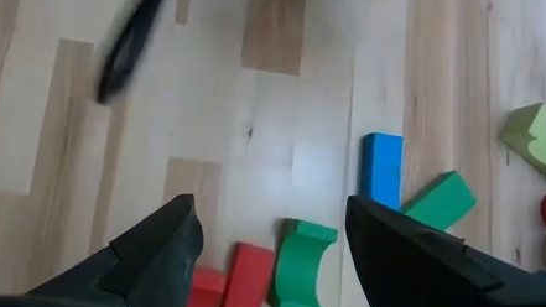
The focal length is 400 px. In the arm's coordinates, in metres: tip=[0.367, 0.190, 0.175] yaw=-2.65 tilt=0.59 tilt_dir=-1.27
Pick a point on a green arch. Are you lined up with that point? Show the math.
Green arch: pixel (299, 271)
Spot straight below the gripper: (222, 224)
Offset right in the image ≈ 0.049 m
Offset up in the image ≈ -0.031 m
Image right, in the arm's axes = (cos(yaw), sin(yaw)) = (cos(-2.65), sin(-2.65)) = (-0.882, -0.472)
Image up, in the arm's axes = (-sin(yaw), cos(yaw)) = (0.472, -0.882)
Move = offset right * image right + offset up * image up = 0.049 * (-0.882, -0.472) + (-0.031) * (0.472, -0.882) = (-0.058, 0.004) m
New position = tip + move = (0.367, 0.190) + (-0.058, 0.004) = (0.309, 0.194) m
Length of the move = sqrt((-0.058)^2 + 0.004^2) = 0.058 m
Lined up (within 0.02 m)? 0.058 >= 0.02, so no
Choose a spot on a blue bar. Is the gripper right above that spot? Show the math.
Blue bar: pixel (379, 171)
Spot straight below the gripper: (222, 224)
Offset right in the image ≈ 0.111 m
Offset up in the image ≈ 0.038 m
Image right, in the arm's axes = (cos(yaw), sin(yaw)) = (cos(-2.65), sin(-2.65)) = (-0.882, -0.472)
Image up, in the arm's axes = (-sin(yaw), cos(yaw)) = (0.472, -0.882)
Move = offset right * image right + offset up * image up = 0.111 * (-0.882, -0.472) + 0.038 * (0.472, -0.882) = (-0.080, -0.086) m
New position = tip + move = (0.367, 0.190) + (-0.080, -0.086) = (0.287, 0.104) m
Length of the move = sqrt((-0.080)^2 + (-0.086)^2) = 0.117 m
Lined up (within 0.02 m)? 0.117 >= 0.02, so no
